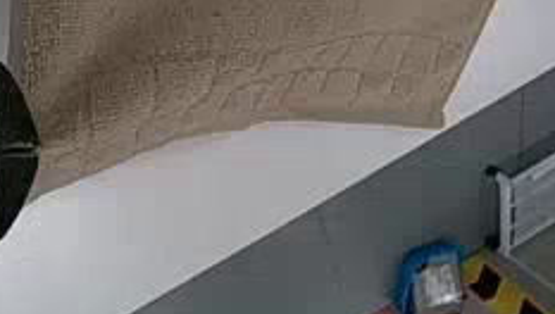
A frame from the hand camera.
Operator: Tell me how far into the scene pixel (x=418, y=255) sits, measured from the camera. Give it in centimeters. Don't use digits.
Robot: One hundred ninety-four centimetres
Operator: Of the two, pixel (x=167, y=170) and pixel (x=256, y=303), which one is farther back?
Robot: Pixel (x=256, y=303)
Operator: How distant is pixel (x=146, y=24) from pixel (x=418, y=274)? Give it in centimeters. Don't use digits.
Robot: One hundred eighty-six centimetres
